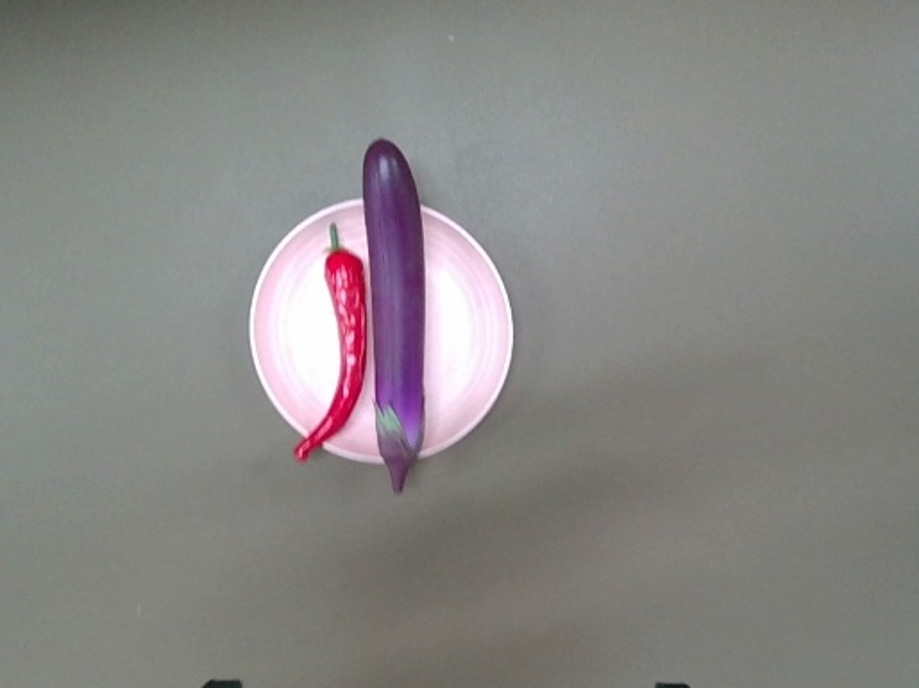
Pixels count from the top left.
How wide should I open the fingers to get around the eggplant at (392, 213)? Report lengths in m. Round it. Answer: Close to 0.04 metres.
How long is it, the eggplant at (392, 213)? Report lengths in m. Round it. Answer: About 0.24 metres, I think.
